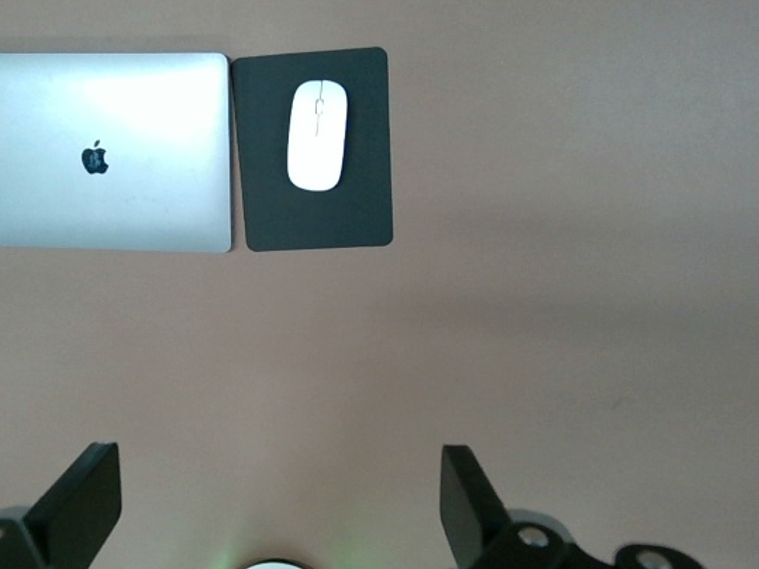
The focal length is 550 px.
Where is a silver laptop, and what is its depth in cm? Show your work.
Pixel: (99, 151)
Edge pixels: (92, 54), (92, 247)
Apparent size = 247 - 54 = 193 px
True size: about 21.0 cm
Depth = focal length * true size / apparent size = 550 * 21.0 / 193 = 59.8 cm
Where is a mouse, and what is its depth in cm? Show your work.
Pixel: (317, 127)
Edge pixels: (312, 191), (321, 81)
Apparent size = sqrt((321 - 312)^2 + (191 - 81)^2) = 110 px
True size: about 11.3 cm
Depth = focal length * true size / apparent size = 550 * 11.3 / 110 = 56.5 cm
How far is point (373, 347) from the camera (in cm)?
63.5
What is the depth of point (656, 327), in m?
0.606
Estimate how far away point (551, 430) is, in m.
0.643
